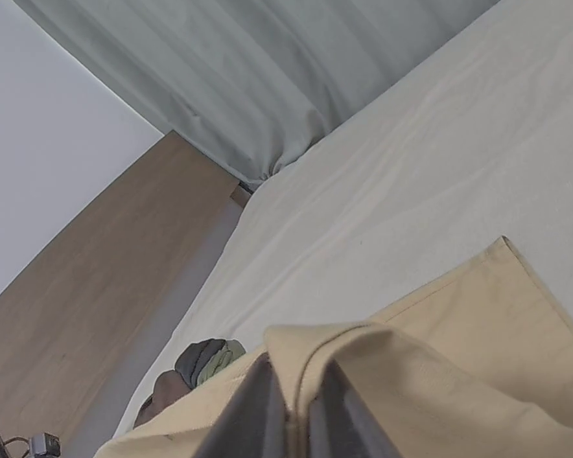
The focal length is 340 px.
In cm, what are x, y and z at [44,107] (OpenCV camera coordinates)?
(-99.7, -46.4, 113.1)

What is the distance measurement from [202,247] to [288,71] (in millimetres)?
727

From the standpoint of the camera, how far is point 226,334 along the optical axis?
71.0 cm

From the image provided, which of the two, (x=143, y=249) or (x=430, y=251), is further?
(x=143, y=249)

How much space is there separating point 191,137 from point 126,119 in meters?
0.31

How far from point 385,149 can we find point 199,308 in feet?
2.19

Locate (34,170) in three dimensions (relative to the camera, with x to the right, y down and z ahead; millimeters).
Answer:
(-913, -182, 1028)

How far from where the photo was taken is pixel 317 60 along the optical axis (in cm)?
105.9

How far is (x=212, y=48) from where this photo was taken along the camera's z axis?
1112 mm

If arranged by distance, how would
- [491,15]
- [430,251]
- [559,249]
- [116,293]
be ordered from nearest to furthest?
[559,249] → [430,251] → [491,15] → [116,293]

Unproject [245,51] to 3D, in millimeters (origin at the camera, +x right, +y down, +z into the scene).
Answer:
(-149, -622, 1078)

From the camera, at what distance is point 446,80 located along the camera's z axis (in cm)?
68.2

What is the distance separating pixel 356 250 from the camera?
54.2 centimetres

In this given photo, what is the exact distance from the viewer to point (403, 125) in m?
0.71

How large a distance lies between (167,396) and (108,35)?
4.496 feet

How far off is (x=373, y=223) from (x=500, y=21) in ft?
2.02

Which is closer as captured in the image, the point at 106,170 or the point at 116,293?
the point at 116,293

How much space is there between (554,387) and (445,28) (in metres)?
1.03

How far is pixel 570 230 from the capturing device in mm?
249

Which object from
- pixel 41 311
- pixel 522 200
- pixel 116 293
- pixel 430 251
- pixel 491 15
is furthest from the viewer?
pixel 116 293

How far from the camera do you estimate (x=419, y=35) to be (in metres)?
0.90

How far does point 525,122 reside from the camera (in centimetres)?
37.9

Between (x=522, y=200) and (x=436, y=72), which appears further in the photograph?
(x=436, y=72)
